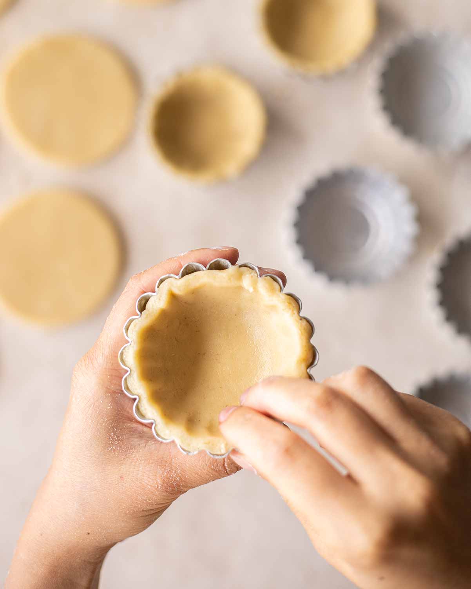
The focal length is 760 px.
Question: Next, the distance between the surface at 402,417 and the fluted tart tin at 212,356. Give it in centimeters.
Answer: Approx. 9.2 cm

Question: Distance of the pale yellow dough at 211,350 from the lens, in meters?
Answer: Approx. 0.301 m

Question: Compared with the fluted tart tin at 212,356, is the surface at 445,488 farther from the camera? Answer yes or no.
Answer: No

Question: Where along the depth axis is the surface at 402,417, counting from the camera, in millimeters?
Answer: Approx. 232 mm

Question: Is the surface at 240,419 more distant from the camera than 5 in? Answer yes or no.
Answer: Yes

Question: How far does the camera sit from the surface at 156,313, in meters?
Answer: Approx. 0.286 m

